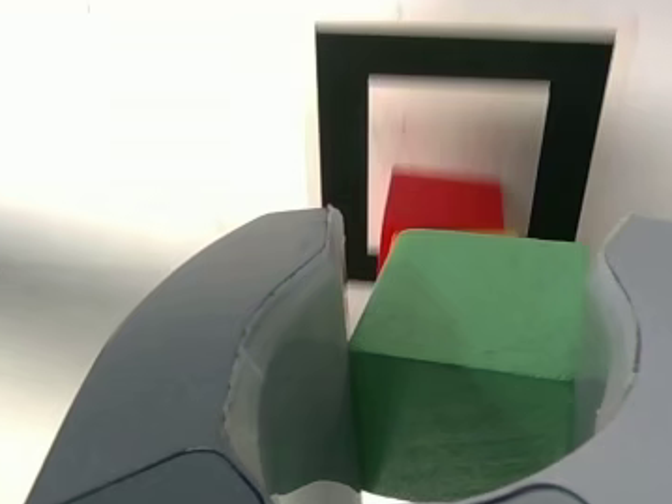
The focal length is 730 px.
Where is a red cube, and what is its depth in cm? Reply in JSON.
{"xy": [442, 199], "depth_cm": 25.5}
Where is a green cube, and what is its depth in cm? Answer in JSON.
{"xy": [472, 368], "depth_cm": 11.1}
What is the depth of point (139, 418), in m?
0.08
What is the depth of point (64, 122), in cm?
27.8
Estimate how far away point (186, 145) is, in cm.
27.7
